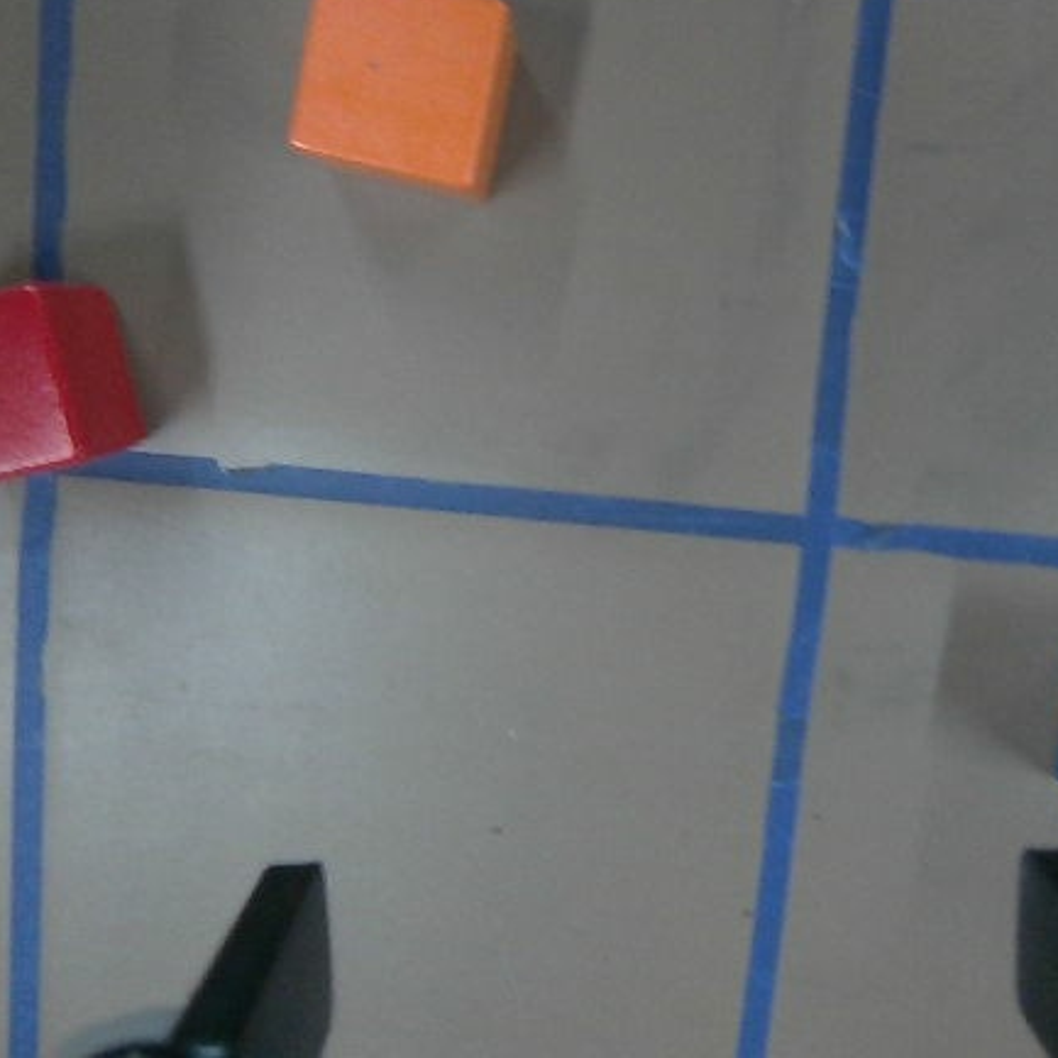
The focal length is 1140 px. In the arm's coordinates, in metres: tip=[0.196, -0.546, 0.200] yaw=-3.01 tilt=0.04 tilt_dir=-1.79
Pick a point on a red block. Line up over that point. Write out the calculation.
Red block: pixel (3, 384)
Spot straight below the gripper: (612, 604)
Offset right in the image ≈ -0.163 m
Offset up in the image ≈ 0.074 m
Image right, in the arm's axes = (cos(yaw), sin(yaw)) = (cos(-3.01), sin(-3.01)) = (-0.991, -0.131)
Image up, in the arm's axes = (-sin(yaw), cos(yaw)) = (0.131, -0.991)
Move = offset right × image right + offset up × image up = -0.163 × (-0.991, -0.131) + 0.074 × (0.131, -0.991) = (0.171, -0.052) m
Goal = tip + move = (0.196, -0.546) + (0.171, -0.052) = (0.367, -0.598) m
Distance to move = √(0.171² + (-0.052)²) = 0.179 m
Lined up before moving (within 0.02 m)? 0.179 ≥ 0.02, so no
